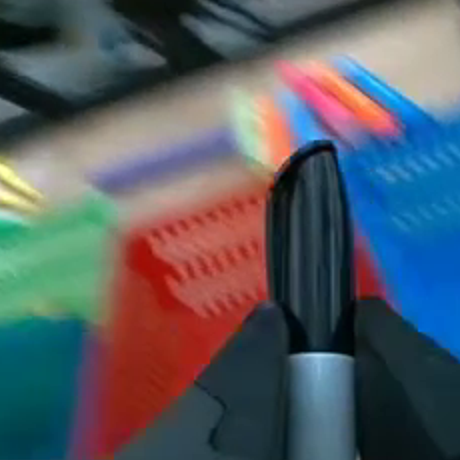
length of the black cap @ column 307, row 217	3.3 cm
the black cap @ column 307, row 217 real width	1.3 cm
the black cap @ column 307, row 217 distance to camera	10.2 cm
